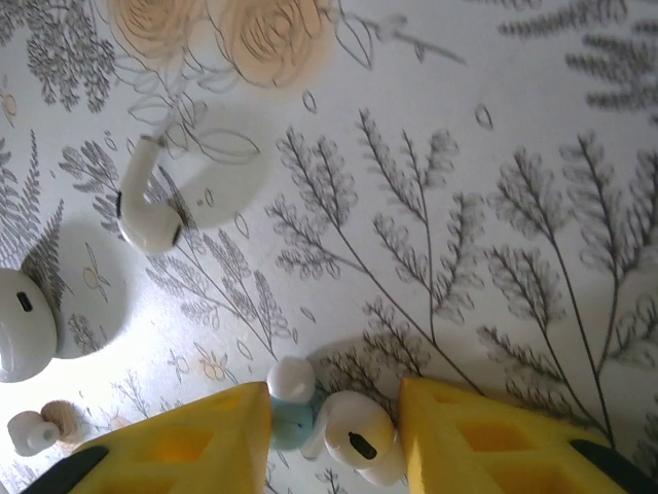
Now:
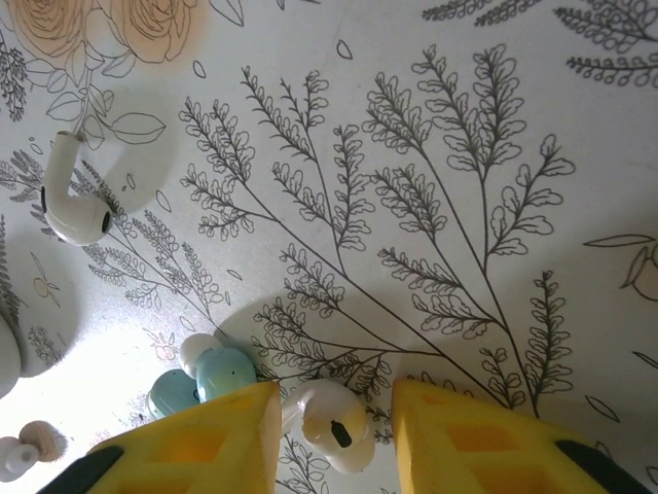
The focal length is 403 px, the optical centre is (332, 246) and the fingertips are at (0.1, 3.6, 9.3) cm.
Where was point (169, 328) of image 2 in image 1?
[223, 349]
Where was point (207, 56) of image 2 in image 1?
[322, 90]
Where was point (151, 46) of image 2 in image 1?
[259, 68]
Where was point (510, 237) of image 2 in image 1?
[636, 347]
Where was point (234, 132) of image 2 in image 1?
[338, 174]
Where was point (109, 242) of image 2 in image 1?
[174, 252]
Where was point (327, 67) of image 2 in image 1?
[460, 130]
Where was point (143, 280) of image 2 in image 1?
[204, 297]
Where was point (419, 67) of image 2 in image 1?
[569, 152]
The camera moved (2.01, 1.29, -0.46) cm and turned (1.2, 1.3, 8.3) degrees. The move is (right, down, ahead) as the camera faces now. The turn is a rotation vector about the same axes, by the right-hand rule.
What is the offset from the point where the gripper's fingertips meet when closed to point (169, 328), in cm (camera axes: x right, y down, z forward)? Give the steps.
Same point in image 1: (223, 349)
Lens distortion: small
Corrected for the turn = (223, 349) rotated by (-1.2, -1.3, -8.3) degrees = (229, 374)
Shift in x = 229 − 169 = 60 px
Pixels from centre = 229 − 332 = -103 px
Depth = (focal length × move right − pixels from centre × move ahead) / shift = (403 × 2.01 − (-103) × (-0.46)) / 60 = (810.03 − 47.38) / 60 = 762.65 / 60 = 12.7 cm
Right of the camera = (x − centre x) × depth / focal length = (169 − 332) × 12.7 / 403 = -5.1 cm
Down from the camera = (y − centre y) × depth / focal length = (328 − 246) × 12.7 / 403 = 2.6 cm
Offset = (right, down, depth) − fingertips = (-5.1, 2.6, 12.7) − (0.1, 3.6, 9.3) = (-5.2, -1.0, 3.4) cm
Would closing now pinch that exact spot? no
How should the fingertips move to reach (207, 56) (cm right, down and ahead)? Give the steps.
Same point in image 1: (322, 90)
Lens distortion: small
Corrected for the turn = (322, 90) rotated by (-1.2, -1.3, -8.3) degrees = (291, 103)
Shift in x = 291 − 207 = 84 px
Pixels from centre = 291 − 332 = -41 px
Depth = (focal length × move right − pixels from centre × move ahead) / shift = (403 × 2.01 − (-41) × (-0.46)) / 84 = (810.03 − 18.86) / 84 = 791.17 / 84 = 9.4 cm
Right of the camera = (x − centre x) × depth / focal length = (207 − 332) × 9.4 / 403 = -2.9 cm
Down from the camera = (y − centre y) × depth / focal length = (56 − 246) × 9.4 / 403 = -4.4 cm
Offset = (right, down, depth) − fingertips = (-2.9, -4.4, 9.4) − (0.1, 3.6, 9.3) = (-3.0, -8.0, 0.1) cm
Would closing now pinch that exact spot? no
